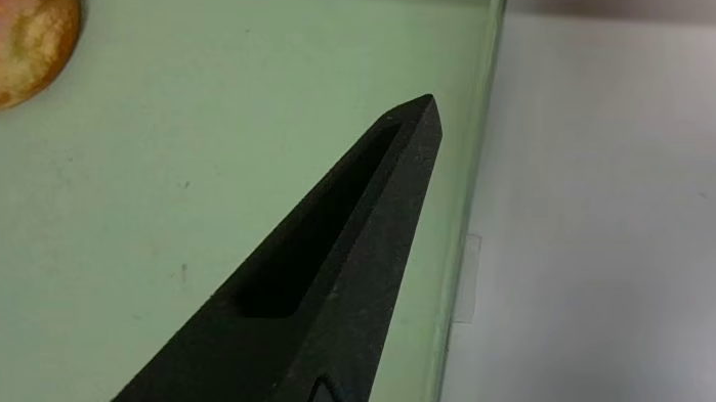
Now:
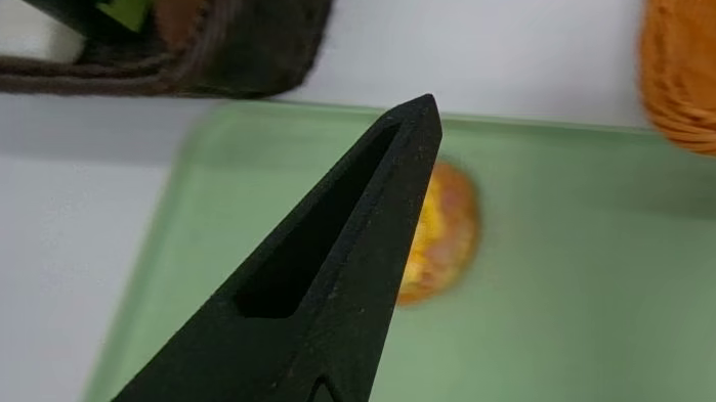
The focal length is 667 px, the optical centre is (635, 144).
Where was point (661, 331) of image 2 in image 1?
[292, 135]
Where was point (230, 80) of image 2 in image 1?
out of view
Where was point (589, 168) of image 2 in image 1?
out of view
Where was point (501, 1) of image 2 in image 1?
out of view
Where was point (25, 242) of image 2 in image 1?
out of view
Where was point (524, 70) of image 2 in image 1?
out of view
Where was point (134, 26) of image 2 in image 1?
out of view
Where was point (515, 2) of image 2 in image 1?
out of view
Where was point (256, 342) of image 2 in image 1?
on the gripper
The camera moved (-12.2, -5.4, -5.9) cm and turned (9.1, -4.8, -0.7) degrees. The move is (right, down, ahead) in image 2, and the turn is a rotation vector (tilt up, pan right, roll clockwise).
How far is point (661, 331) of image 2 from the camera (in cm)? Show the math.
In image 1: (292, 135)
Lens distortion: small
Without the rotation = (292, 135) rotated by (-9.1, 4.8, 0.7) degrees = (357, 236)
Disparity in x = 357 − 661 = -304 px
Pixels from centre = 357 − 635 = -278 px
Depth = (focal length × move right − pixels from centre × move ahead) ÷ disparity = (667 × (-12.2) − (-278) × (-5.9)) ÷ (-304) = (-8137.4 − 1640.2) ÷ (-304) = -9777.6 ÷ (-304) = 32.2 cm
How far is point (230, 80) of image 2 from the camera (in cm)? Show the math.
In image 1: out of view, so can't triangulate
Estimated depth ≈ 36.2 cm
